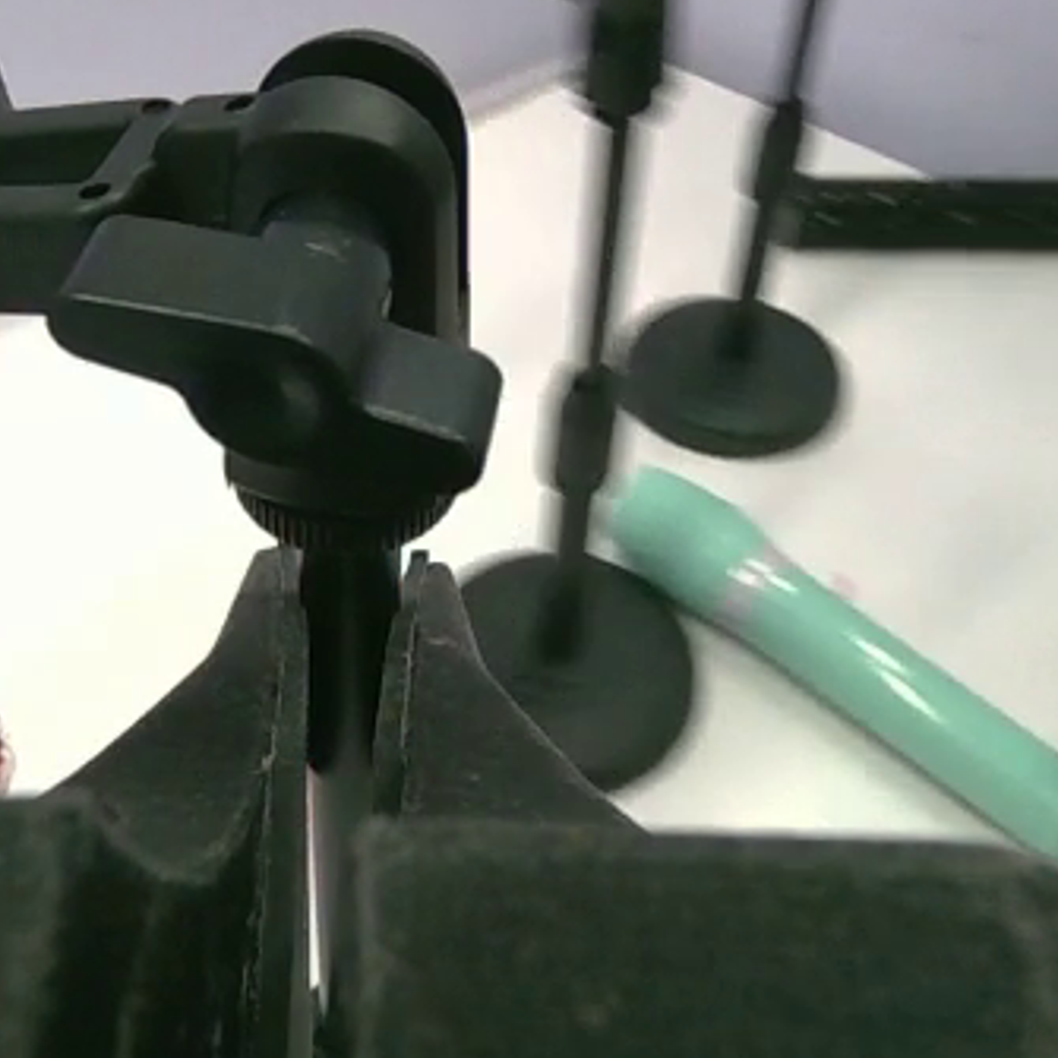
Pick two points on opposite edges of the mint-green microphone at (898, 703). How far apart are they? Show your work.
Real span ≈ 3.3 cm
Edge pixels: (875, 735), (929, 662)
Span in the image = √((929 − 875)² + (735 − 662)²) = 91 px
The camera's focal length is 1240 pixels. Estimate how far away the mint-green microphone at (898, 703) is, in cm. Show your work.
Depth = focal length × real span ÷ span in the image = 1240 × 3.3 ÷ 91 = 45.0 cm
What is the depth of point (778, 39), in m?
0.831
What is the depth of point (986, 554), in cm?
52.4
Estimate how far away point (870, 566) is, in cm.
51.8
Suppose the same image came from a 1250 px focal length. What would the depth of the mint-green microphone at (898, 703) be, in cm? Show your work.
Depth = focal length × real span ÷ span in the image = 1250 × 3.3 ÷ 91 = 45.3 cm
